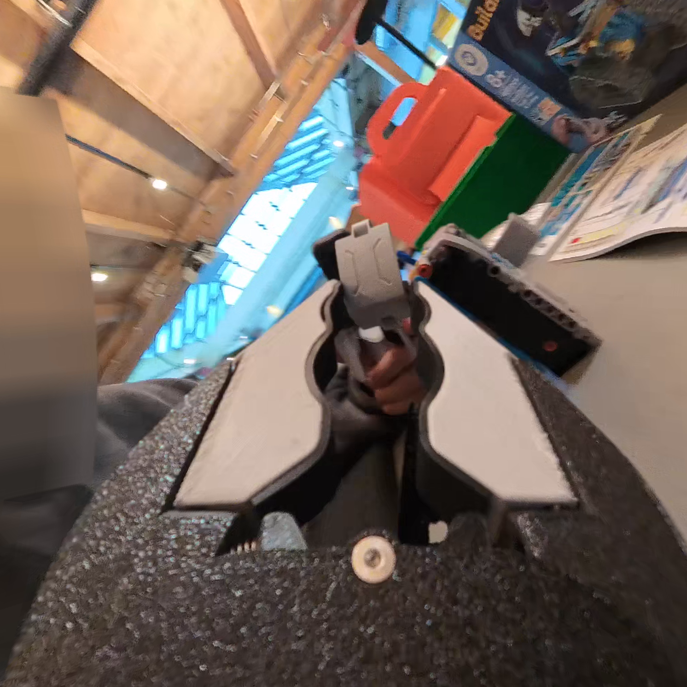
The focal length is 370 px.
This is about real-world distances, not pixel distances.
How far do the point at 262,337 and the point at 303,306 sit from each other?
0.018 metres

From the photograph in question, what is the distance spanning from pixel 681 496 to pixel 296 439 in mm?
140

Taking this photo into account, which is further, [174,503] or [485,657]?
[174,503]

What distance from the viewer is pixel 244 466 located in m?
0.072

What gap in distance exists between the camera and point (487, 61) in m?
0.422

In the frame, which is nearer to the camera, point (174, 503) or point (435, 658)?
point (435, 658)

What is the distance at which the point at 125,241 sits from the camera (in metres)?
4.641

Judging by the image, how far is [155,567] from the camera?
0.059 metres

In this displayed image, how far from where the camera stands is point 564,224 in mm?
364

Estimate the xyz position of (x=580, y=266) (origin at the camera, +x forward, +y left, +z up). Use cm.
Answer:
(28.3, -19.6, 6.5)

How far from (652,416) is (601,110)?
0.419m

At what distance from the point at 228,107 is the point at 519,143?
508.7cm

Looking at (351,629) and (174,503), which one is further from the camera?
(174,503)

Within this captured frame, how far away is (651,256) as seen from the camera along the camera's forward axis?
21.0 centimetres

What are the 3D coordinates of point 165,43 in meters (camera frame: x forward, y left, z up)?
(3.237, 1.530, 2.630)

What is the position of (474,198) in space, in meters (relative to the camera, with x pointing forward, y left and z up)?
(0.519, -0.195, 0.218)

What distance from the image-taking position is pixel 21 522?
1.063 ft

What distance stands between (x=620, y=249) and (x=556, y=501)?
264mm

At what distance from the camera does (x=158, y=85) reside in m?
3.485

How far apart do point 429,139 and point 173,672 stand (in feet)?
2.712

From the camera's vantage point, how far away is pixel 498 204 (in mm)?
522
